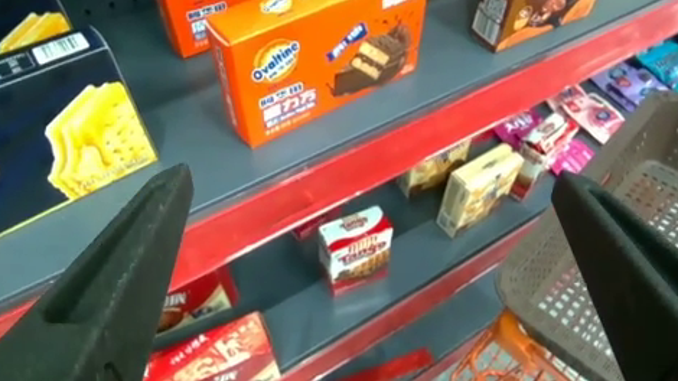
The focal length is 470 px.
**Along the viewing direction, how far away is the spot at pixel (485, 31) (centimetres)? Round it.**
46 centimetres

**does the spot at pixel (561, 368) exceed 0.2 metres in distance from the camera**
yes

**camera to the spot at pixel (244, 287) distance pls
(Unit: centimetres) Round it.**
76 centimetres

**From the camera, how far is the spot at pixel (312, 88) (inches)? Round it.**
15 inches

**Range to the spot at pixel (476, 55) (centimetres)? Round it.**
46 centimetres

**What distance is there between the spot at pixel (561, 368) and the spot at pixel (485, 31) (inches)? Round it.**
13 inches

